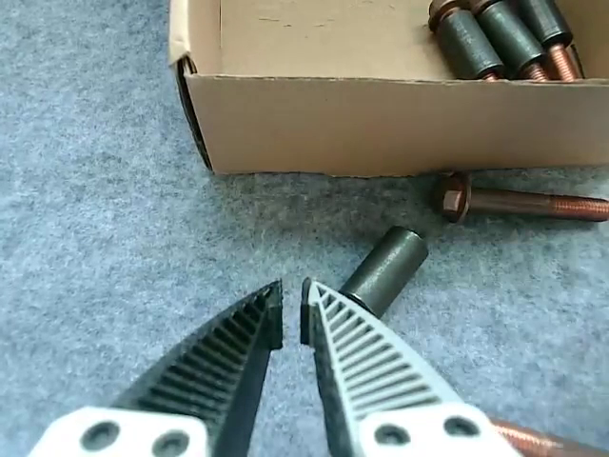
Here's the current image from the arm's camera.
<question>What's the camera depth reading for the loose sleeve located at (x=385, y=271), in centimeters?</question>
<answer>14.9</answer>
<question>Distance of the surface at (x=519, y=27) from the lens, in centimeters?</question>
<answer>17.8</answer>
<question>Pick the nearer of the surface at (x=386, y=440) and the surface at (x=327, y=363).</question>
<answer>surface at (x=386, y=440)</answer>
<question>Can you tell if the surface at (x=130, y=399) is closer to the camera than the surface at (x=199, y=27)? Return a boolean.</question>
<answer>True</answer>
<question>Estimate depth: the surface at (x=25, y=308). Report lengths in centimeters.</question>
<answer>14.8</answer>
<question>Please tell me the depth of the surface at (x=473, y=57) as seen from the camera. Report lengths in centimeters.</question>
<answer>17.6</answer>
<question>Now find how far the loose sleeve located at (x=385, y=271) is from the surface at (x=473, y=57). Report lengths in centimeters.</question>
<answer>9.8</answer>
